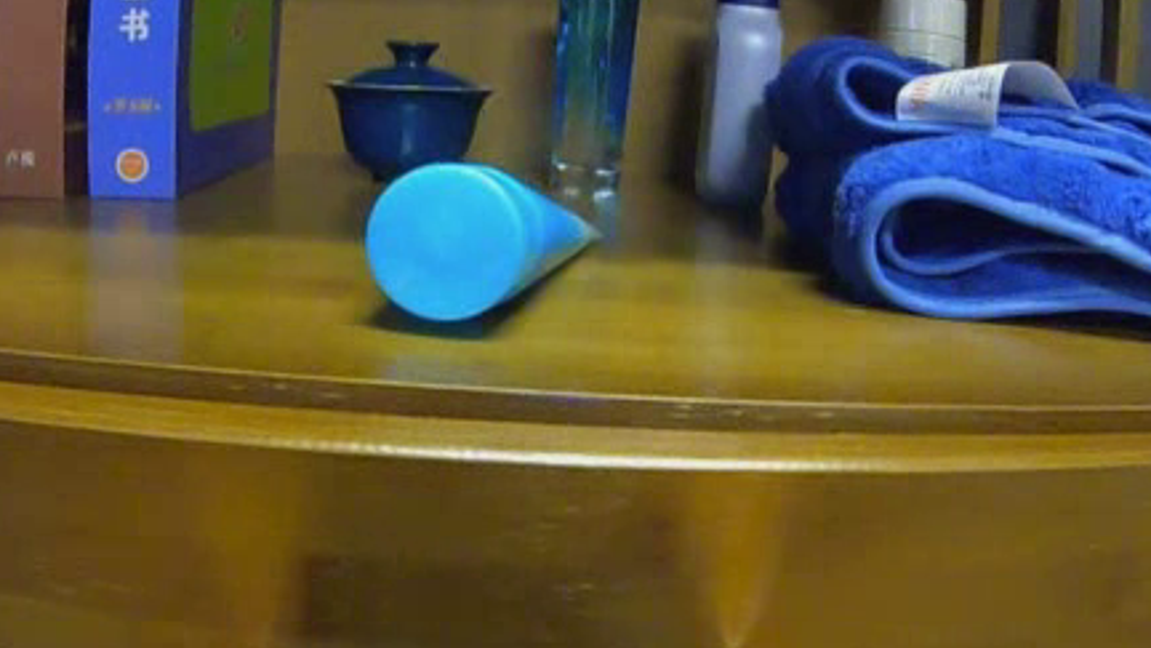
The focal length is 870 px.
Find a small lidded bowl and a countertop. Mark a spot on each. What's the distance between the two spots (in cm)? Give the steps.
Small lidded bowl: pixel (411, 108), depth: about 35.8 cm
Countertop: pixel (110, 316), depth: about 16.4 cm
Difference across the image: about 11.4 cm
Depth difference = 35.8 - 16.4 = 19.4 cm
Distance = sqrt(difference across the image^2 + depth difference^2) = sqrt(11.4^2 + 19.4^2) = 22.5 cm
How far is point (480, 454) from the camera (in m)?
0.127
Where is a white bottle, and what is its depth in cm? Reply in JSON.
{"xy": [742, 68], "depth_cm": 36.3}
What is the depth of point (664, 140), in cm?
47.1
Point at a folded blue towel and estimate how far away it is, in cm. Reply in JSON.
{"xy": [1043, 193], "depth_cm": 19.0}
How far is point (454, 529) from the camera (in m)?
0.129
